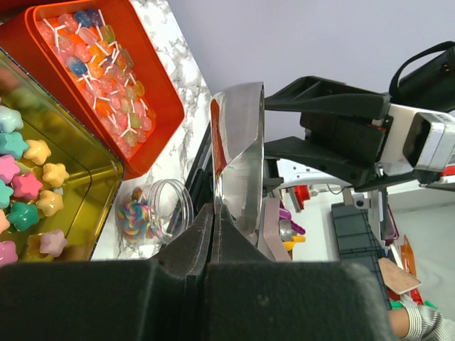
gripper pushed 23 cm where it points... still short of the gold-lined tin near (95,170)?
no

Estimate how far the gold-lined tin sits to the left or right of the gripper tips.
Close to 13.9 cm to the left.

